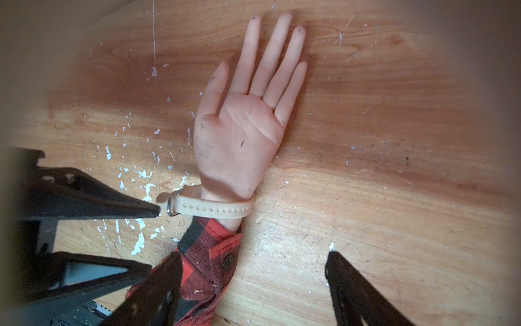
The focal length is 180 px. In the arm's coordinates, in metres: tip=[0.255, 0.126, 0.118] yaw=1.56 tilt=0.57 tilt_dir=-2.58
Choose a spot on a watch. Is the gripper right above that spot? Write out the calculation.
Watch: pixel (214, 208)
Going straight down, the gripper lands at: (288, 210)
Gap right in the image: about -0.058 m
Gap up in the image: about 0.008 m
Image right, in the arm's axes = (cos(yaw), sin(yaw)) = (cos(1.56), sin(1.56)) = (0.011, 1.000)
Image up, in the arm's axes = (-sin(yaw), cos(yaw)) = (-1.000, 0.011)
Move = gap right * image right + gap up * image up = -0.058 * (0.011, 1.000) + 0.008 * (-1.000, 0.011) = (-0.009, -0.058) m
New position = tip + move = (0.255, 0.126) + (-0.009, -0.058) = (0.246, 0.068) m
Distance to move = sqrt((-0.009)^2 + (-0.058)^2) = 0.059 m
Lined up (within 0.02 m)? 0.059 >= 0.02, so no
